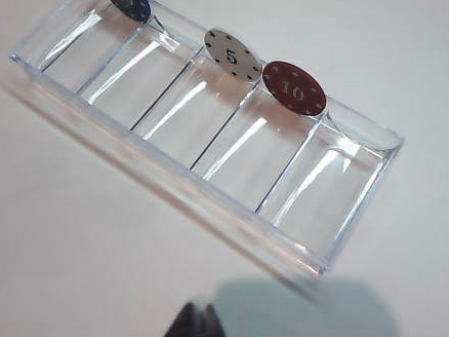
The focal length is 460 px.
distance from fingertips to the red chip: 16.4 cm
